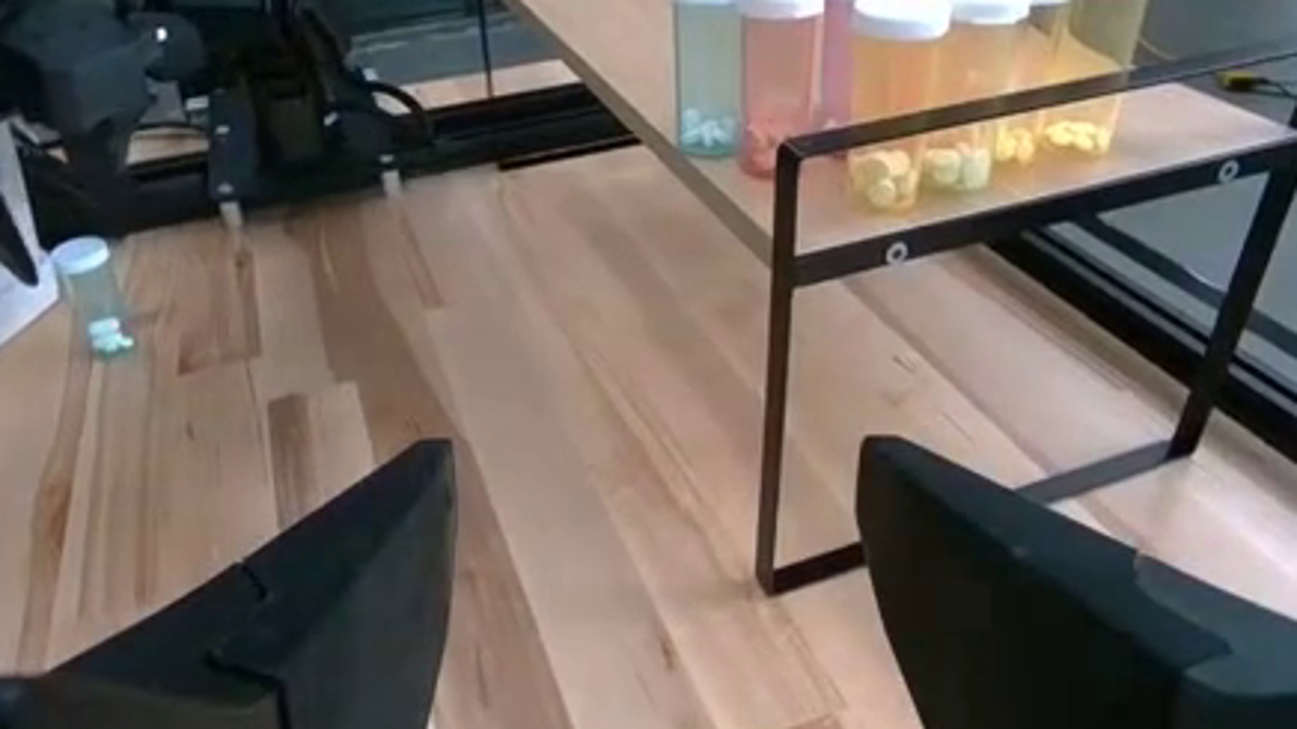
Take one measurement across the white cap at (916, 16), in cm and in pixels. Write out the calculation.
Actual size ≈ 2.6 cm
Edges: (855, 16), (950, 16)
Apparent size = 950 − 855 = 95 px
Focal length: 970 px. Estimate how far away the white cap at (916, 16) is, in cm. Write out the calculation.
Depth = focal length × actual size ÷ apparent size = 970 × 2.6 ÷ 95 = 26.5 cm
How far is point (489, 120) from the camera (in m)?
0.717
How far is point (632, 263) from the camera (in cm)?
56.3
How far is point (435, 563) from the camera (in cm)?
9.1
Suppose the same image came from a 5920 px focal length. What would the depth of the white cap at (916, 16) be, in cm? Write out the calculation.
Depth = focal length × actual size ÷ apparent size = 5920 × 2.6 ÷ 95 = 162.0 cm
